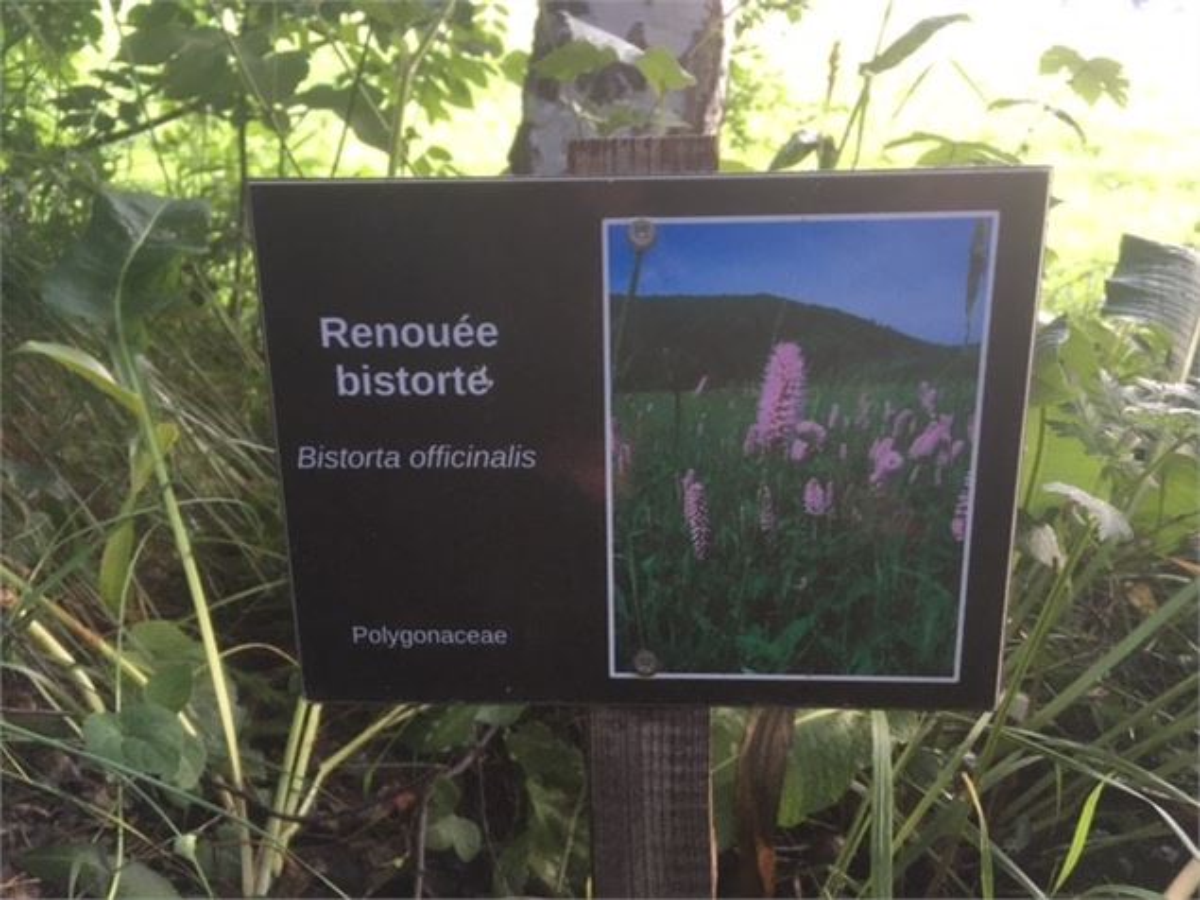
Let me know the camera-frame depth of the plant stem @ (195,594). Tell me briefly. Roughly 0.812 m from the viewpoint.
